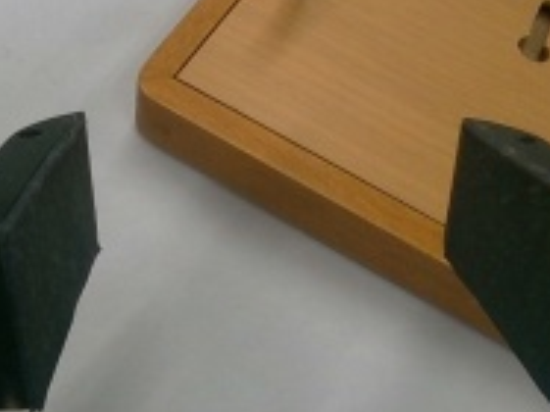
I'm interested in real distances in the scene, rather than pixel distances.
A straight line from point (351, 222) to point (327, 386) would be 3.8 cm long.
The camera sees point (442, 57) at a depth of 17.5 cm.
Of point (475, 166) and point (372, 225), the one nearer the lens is point (475, 166).
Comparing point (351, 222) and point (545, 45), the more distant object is point (545, 45).
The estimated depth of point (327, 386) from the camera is 14.8 cm.
